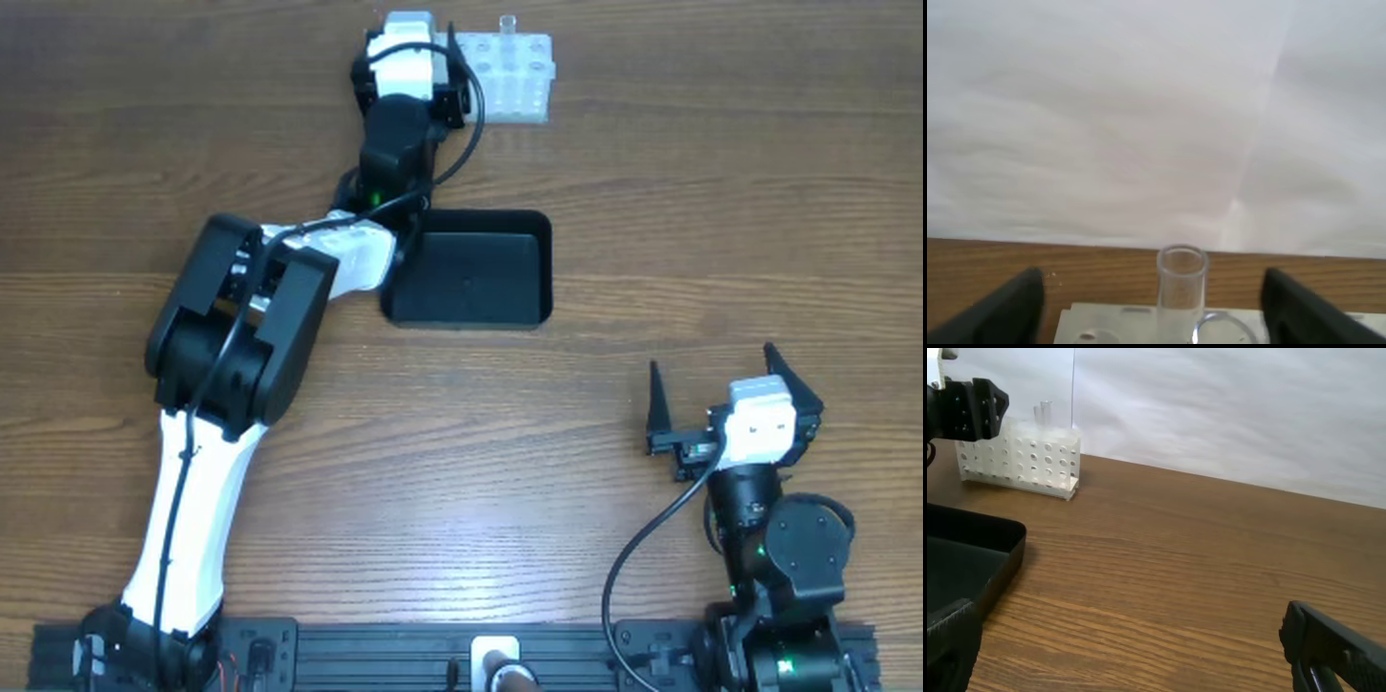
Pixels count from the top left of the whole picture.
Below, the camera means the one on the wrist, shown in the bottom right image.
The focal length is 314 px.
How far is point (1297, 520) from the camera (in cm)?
53.2
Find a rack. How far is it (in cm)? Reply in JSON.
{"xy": [1022, 460], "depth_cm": 46.6}
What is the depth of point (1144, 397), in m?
0.565
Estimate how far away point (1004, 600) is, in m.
0.311
